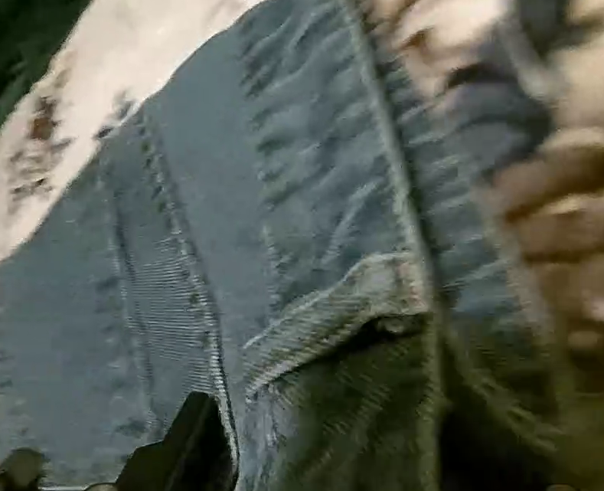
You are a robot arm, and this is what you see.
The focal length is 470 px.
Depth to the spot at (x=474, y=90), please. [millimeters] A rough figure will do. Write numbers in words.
One hundred sixty-six millimetres
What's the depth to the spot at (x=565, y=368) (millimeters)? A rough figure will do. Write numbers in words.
One hundred twenty-three millimetres
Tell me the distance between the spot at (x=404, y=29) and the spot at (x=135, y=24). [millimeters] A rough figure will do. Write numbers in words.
Three hundred forty-seven millimetres
